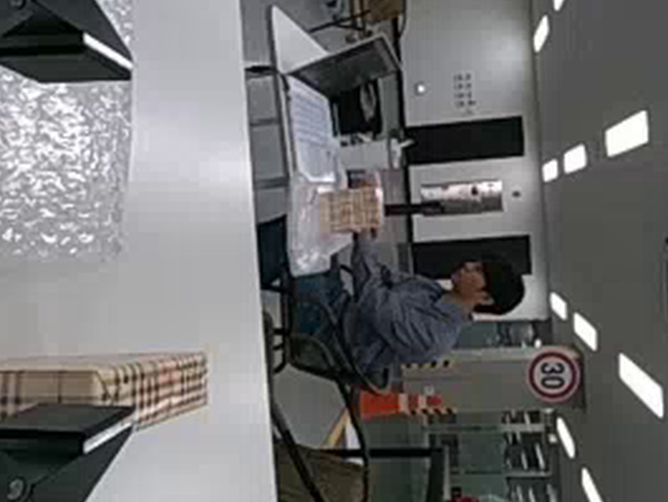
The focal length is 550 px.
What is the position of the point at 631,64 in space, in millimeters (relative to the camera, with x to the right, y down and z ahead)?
(2702, -1698, 4712)

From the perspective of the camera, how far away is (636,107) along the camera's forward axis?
15.323 feet

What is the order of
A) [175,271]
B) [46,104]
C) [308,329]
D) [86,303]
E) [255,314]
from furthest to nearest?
[308,329] → [255,314] → [175,271] → [86,303] → [46,104]

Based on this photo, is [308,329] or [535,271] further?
[535,271]

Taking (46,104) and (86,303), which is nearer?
(46,104)

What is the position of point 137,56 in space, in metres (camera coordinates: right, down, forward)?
(-0.172, -0.171, 0.492)

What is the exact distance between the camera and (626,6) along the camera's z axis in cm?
476.3

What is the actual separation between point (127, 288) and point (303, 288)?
58.08 inches

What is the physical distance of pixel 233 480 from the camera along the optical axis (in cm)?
61.1

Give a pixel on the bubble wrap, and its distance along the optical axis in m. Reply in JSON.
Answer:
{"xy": [26, 172], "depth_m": 0.309}

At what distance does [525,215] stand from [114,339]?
774.6 cm

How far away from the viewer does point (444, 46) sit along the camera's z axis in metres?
7.447

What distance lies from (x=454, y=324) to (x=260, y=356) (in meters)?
1.332

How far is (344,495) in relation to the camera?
160.6 centimetres

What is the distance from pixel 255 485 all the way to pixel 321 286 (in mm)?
1292

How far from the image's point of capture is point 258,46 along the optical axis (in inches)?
126.25

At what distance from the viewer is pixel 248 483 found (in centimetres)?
64.6

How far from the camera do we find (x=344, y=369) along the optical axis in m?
1.965
